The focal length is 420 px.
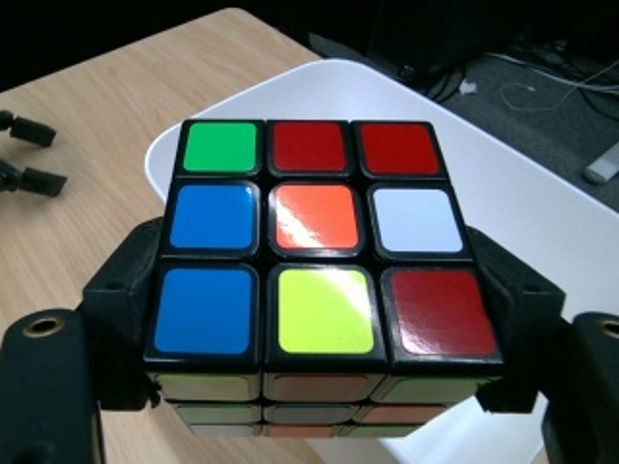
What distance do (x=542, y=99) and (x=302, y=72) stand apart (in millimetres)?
1684

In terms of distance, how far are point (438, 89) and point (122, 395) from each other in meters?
1.757

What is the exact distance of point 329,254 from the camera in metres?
0.083

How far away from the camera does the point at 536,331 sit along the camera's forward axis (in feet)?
0.253

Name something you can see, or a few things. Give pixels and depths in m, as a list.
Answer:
- white tub (556, 223): 0.264 m

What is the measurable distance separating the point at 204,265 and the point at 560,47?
226.1 centimetres

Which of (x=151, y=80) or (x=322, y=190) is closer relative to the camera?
(x=322, y=190)

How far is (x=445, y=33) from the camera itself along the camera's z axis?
1503 mm

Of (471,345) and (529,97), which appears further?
(529,97)

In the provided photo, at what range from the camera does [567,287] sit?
27.6 cm

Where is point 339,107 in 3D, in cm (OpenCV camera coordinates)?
(2.3, -9.8, 33.3)

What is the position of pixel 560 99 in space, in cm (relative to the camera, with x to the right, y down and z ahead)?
(94.5, -50.4, 169.3)

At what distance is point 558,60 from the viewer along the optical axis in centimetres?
184.7

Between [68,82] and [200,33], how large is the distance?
0.196 m

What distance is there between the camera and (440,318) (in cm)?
7.7

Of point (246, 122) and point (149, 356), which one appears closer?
point (149, 356)

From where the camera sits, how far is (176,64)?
21.41 inches

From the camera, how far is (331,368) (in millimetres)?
71
